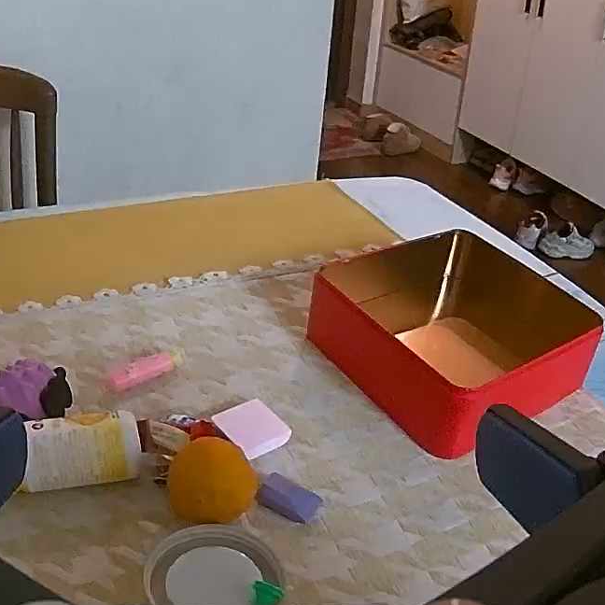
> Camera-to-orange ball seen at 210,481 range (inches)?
15.1
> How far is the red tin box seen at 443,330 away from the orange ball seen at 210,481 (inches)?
12.8
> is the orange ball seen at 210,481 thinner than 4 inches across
Yes
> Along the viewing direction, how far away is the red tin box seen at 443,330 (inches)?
24.9
